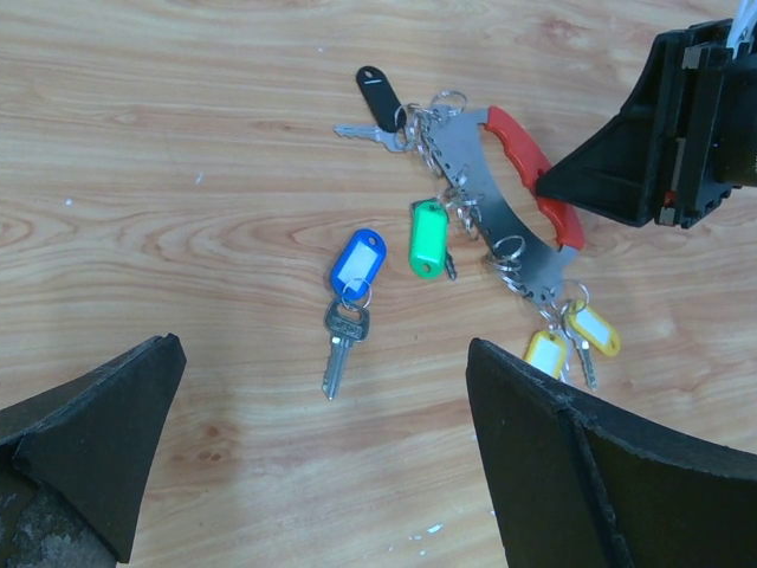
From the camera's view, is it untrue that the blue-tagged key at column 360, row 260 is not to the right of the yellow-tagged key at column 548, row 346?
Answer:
no
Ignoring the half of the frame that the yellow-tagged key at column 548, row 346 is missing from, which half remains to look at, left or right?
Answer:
right
